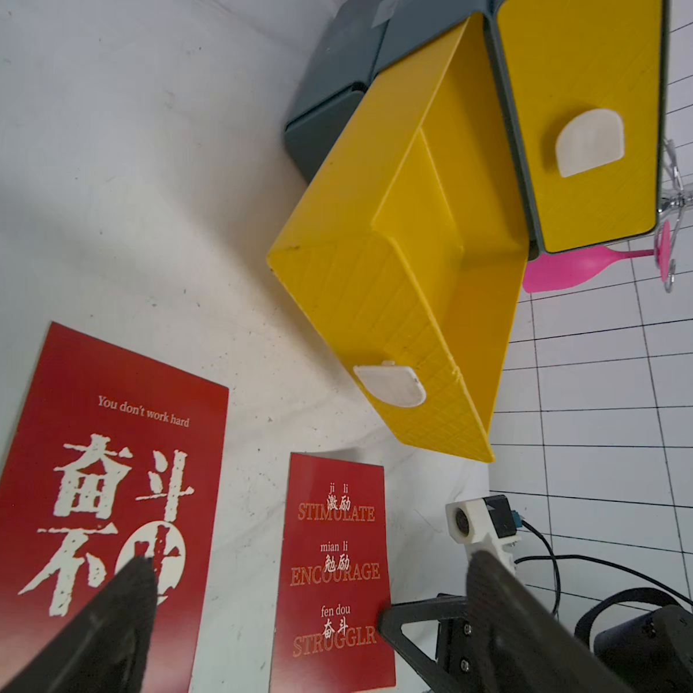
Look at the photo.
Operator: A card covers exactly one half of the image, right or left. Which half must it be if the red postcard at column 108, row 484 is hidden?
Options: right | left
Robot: left
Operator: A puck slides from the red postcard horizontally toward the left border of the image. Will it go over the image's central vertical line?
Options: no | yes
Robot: no
